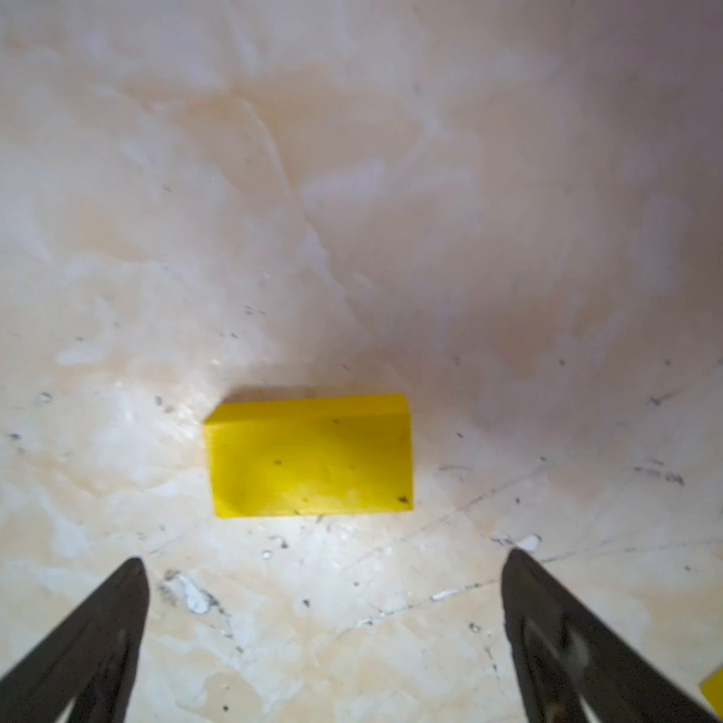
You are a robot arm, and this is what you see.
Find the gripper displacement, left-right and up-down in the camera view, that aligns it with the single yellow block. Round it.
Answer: 0 centimeters left, 1 centimeter up
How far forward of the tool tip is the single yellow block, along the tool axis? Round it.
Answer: ~3 centimeters
